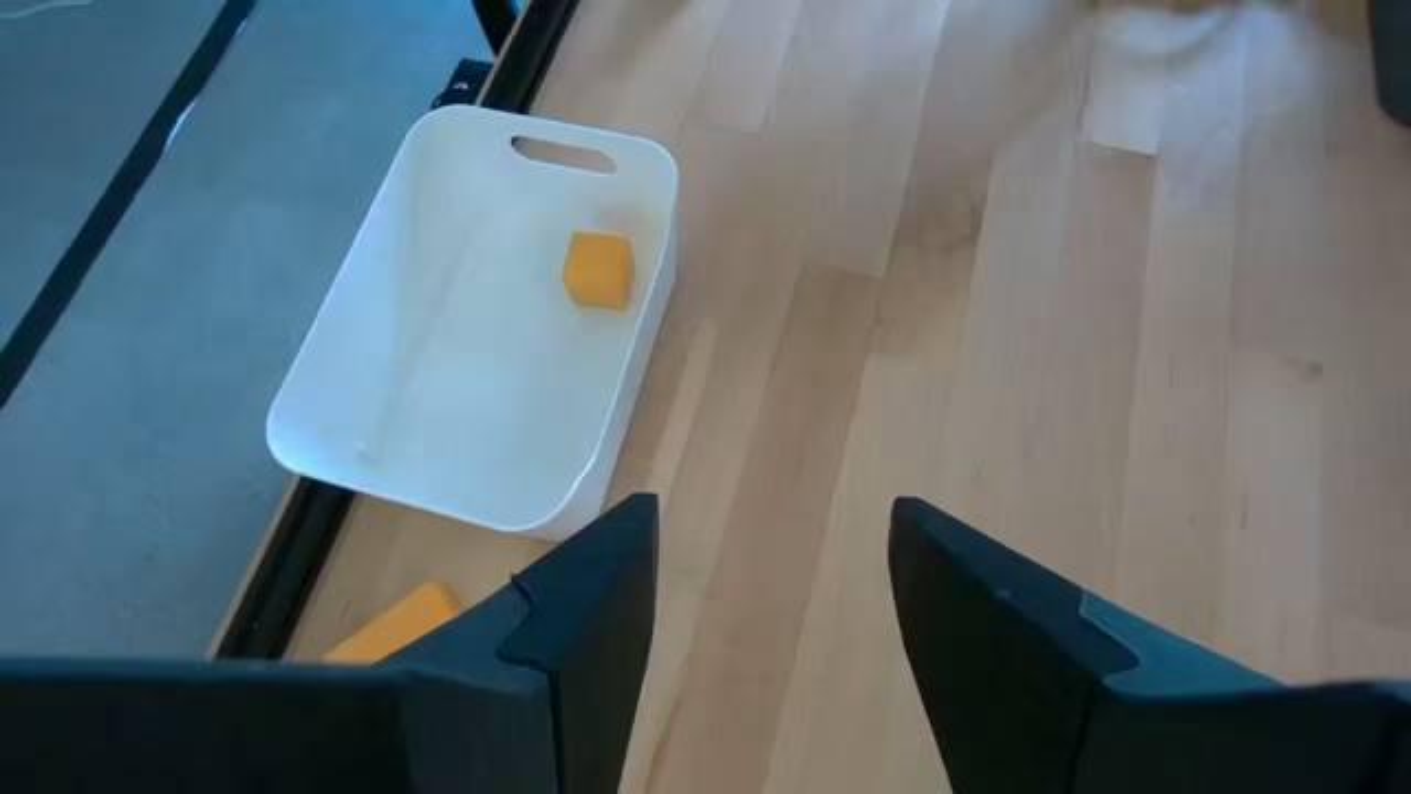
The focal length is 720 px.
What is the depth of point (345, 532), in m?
0.376
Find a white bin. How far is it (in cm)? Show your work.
Pixel: (453, 406)
Endpoints: (420, 507), (545, 119)
Size in the image = √((545 - 420)² + (507 - 119)²) = 408 px
Actual size ≈ 21.2 cm
Depth = focal length × actual size / size in the image = 720 × 21.2 / 408 = 37.4 cm
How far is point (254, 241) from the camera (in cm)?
150.1
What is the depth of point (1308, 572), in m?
0.344
